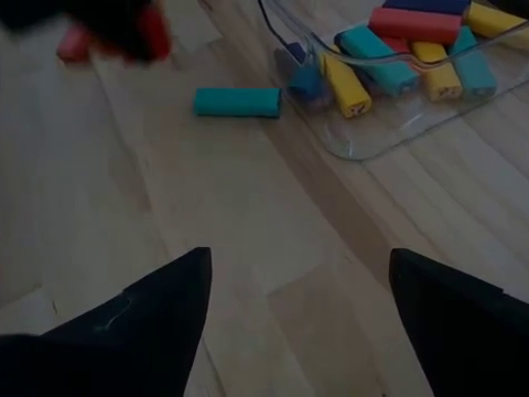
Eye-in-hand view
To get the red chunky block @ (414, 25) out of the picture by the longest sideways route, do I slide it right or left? left
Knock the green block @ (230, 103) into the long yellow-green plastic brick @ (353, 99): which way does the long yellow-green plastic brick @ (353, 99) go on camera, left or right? right
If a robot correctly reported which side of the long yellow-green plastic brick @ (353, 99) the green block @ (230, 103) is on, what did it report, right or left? left
